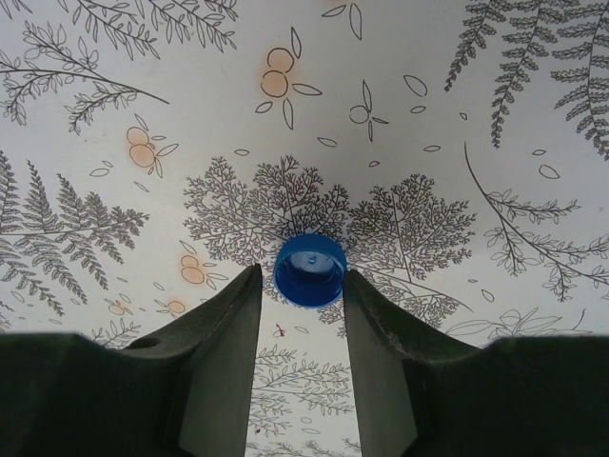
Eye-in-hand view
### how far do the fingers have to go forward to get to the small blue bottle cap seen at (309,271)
0.9 cm

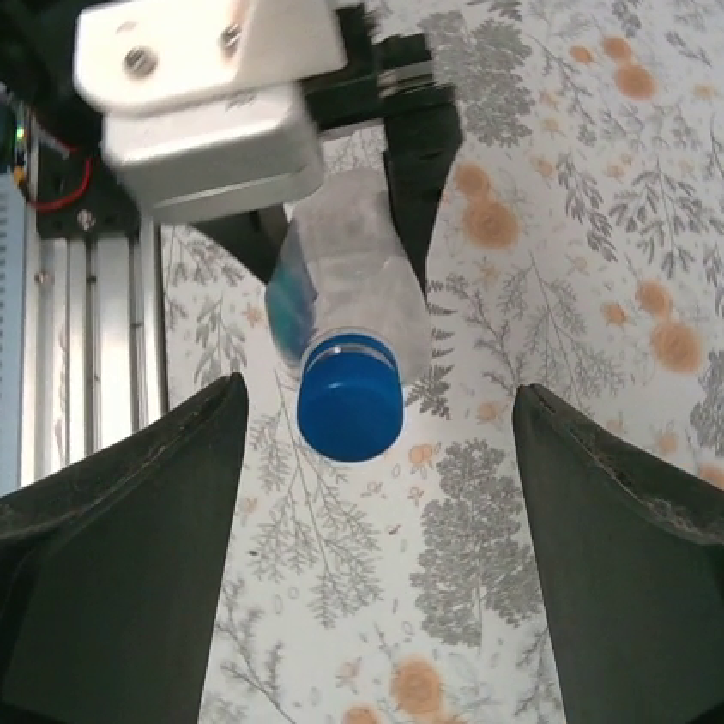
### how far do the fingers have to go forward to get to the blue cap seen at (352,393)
2.1 cm

